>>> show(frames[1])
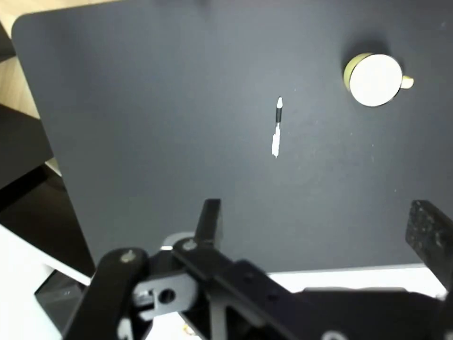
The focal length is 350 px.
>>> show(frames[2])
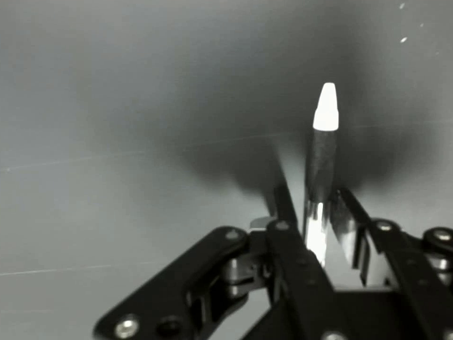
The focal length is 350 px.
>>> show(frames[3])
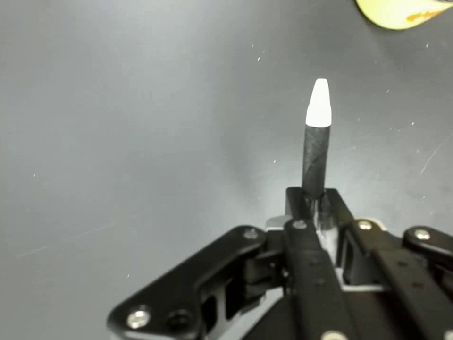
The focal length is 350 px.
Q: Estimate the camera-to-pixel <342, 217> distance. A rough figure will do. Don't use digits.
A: thirteen centimetres
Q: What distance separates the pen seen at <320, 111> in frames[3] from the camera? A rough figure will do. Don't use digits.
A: sixteen centimetres
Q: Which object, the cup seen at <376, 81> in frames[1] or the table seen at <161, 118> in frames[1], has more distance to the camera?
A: the table
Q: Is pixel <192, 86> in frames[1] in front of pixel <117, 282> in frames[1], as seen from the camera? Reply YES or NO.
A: NO
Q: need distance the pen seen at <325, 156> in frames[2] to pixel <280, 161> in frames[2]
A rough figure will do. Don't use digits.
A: two centimetres
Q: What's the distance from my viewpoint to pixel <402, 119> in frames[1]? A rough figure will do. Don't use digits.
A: seventy-two centimetres
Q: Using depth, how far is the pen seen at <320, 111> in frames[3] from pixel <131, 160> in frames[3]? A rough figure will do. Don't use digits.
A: twenty-two centimetres
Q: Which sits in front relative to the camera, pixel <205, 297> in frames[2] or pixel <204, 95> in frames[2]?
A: pixel <205, 297> in frames[2]
